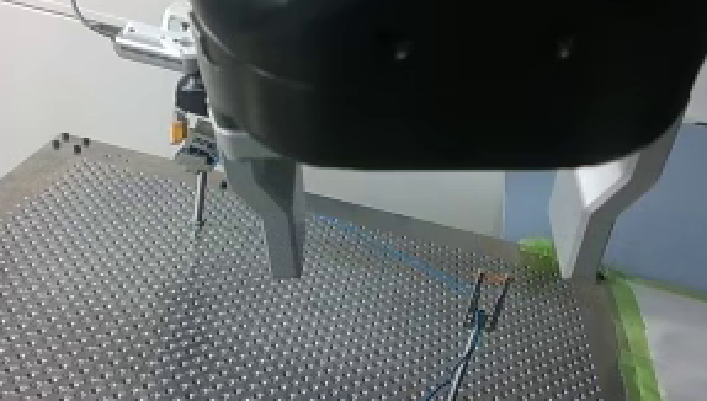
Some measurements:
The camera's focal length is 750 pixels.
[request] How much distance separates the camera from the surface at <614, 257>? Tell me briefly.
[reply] Roughly 1162 millimeters from the viewpoint.
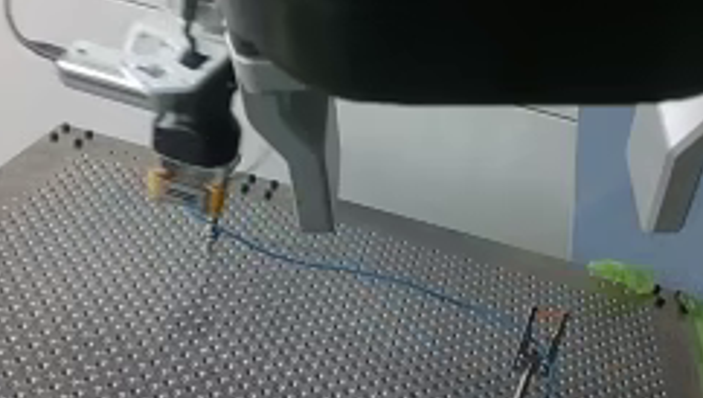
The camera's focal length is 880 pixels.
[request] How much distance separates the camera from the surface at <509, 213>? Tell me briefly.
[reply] Roughly 1591 millimeters from the viewpoint.
